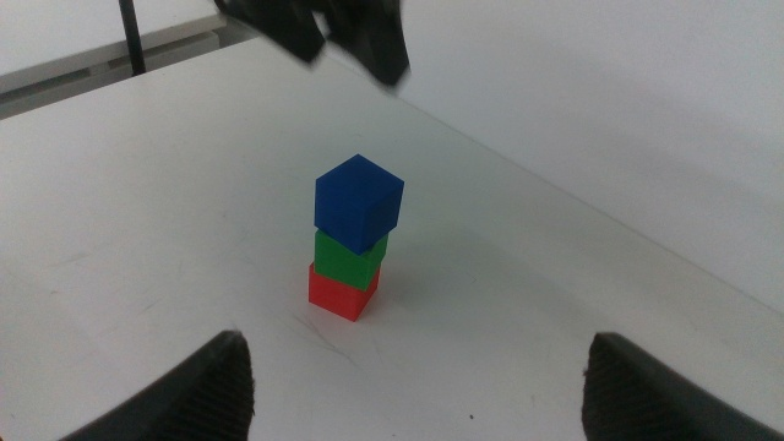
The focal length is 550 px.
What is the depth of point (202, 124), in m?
0.71
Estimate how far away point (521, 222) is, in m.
0.66
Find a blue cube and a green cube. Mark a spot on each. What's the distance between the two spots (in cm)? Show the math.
Blue cube: pixel (358, 189), depth ≈ 42.9 cm
Green cube: pixel (341, 265), depth ≈ 47.7 cm
Offset in the image plane ≈ 6.5 cm
Depth offset = 47.7 − 42.9 = 4.8 cm
Straight-line distance = √(offset in the image plane² + depth offset²) = √(6.5² + 4.8²) = 8.1 cm
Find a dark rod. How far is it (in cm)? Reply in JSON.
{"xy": [129, 31], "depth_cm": 82.8}
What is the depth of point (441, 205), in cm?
65.8
